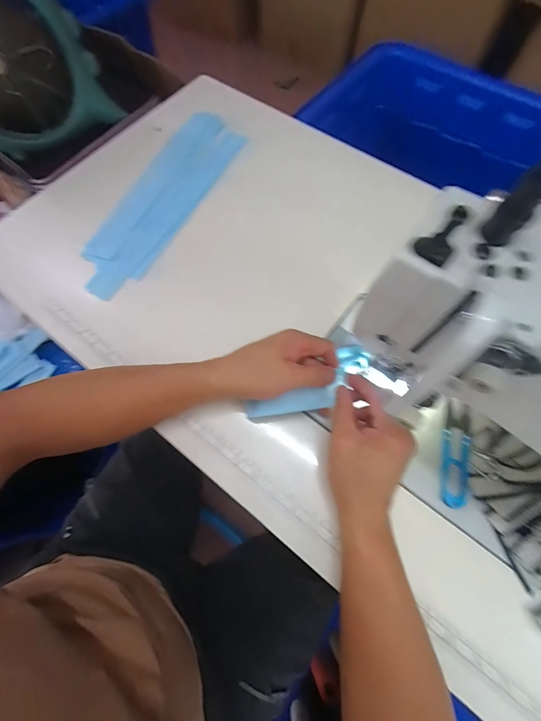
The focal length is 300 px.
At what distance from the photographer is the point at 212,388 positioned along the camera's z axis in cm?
30.4

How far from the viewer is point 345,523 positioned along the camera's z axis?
275mm

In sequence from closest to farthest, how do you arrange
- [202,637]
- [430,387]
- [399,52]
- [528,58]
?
[430,387]
[202,637]
[399,52]
[528,58]

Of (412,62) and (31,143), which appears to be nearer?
(31,143)

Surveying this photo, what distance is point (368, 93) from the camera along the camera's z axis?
2.887ft

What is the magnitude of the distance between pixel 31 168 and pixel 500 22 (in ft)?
6.529

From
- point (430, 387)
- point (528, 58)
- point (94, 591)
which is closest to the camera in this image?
point (430, 387)

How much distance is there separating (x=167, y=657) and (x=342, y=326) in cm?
40.7

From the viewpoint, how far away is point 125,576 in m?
0.359

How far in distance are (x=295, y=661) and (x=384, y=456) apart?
0.339 metres

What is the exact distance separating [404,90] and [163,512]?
1.272m

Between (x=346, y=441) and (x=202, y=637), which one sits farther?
(x=202, y=637)

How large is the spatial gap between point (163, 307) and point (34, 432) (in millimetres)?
262

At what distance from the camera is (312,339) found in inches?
12.26

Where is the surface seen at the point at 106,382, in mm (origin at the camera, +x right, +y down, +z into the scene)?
(-167, 23, 306)

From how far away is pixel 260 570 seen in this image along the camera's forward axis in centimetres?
47.3

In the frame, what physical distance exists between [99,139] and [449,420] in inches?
26.94

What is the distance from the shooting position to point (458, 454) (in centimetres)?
32.4

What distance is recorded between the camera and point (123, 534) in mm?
452

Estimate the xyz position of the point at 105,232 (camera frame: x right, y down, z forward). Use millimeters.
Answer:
(-236, -183, 427)

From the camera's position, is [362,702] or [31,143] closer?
[362,702]

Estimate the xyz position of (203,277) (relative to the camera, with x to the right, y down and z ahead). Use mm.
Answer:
(-108, -132, 478)

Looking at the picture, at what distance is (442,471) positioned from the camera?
32.3cm
